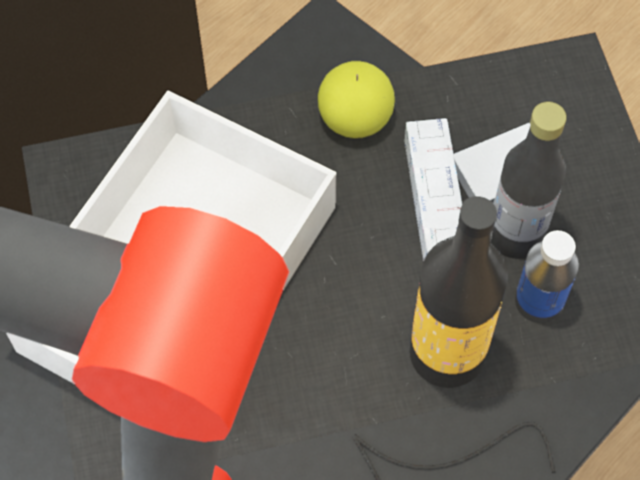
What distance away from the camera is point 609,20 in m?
2.592

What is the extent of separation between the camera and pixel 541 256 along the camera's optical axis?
1.277 meters

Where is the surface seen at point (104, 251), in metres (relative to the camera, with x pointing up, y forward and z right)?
(-0.006, 0.714, -0.114)

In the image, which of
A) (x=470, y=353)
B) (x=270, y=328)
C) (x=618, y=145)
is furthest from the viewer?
(x=618, y=145)

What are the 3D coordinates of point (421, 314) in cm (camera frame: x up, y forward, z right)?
(-6.8, 123.0, 9.3)

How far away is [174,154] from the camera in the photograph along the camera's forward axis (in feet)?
4.765

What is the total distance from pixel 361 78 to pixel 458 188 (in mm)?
154

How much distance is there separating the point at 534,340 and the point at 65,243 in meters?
0.734

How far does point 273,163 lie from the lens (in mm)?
1402

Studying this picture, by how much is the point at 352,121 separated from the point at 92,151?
11.25 inches

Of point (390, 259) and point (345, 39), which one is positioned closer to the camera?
point (390, 259)

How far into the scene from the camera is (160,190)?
143.3cm

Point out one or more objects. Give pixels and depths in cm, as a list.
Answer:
- bottle [547,278]: 128.2 cm

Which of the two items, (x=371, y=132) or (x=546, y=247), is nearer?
(x=546, y=247)

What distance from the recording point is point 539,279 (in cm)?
128.7

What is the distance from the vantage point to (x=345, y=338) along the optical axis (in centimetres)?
135.9

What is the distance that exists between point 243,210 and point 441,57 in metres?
1.216

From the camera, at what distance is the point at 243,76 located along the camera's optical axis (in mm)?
1501
